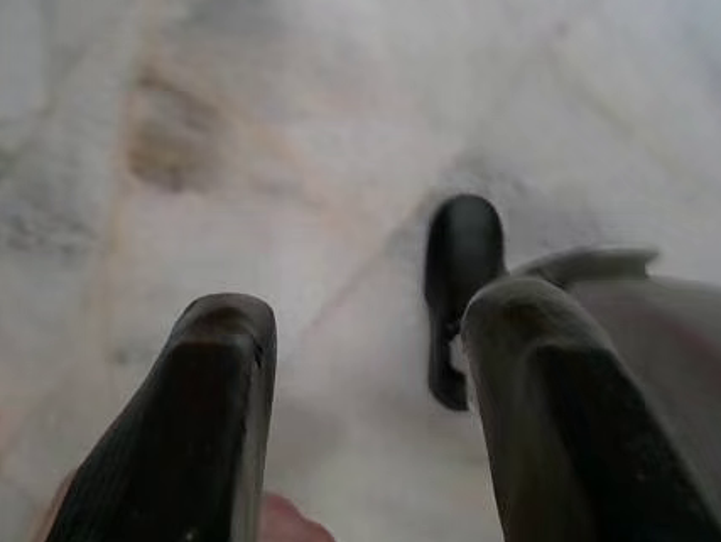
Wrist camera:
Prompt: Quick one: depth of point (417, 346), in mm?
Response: About 626 mm.

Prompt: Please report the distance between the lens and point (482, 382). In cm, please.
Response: About 9.7 cm.

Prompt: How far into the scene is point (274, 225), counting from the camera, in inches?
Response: About 24.4 in.

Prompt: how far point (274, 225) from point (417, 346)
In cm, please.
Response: About 17.2 cm.

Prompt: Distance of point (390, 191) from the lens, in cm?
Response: About 61.6 cm.

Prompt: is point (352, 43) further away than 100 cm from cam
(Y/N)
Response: N.

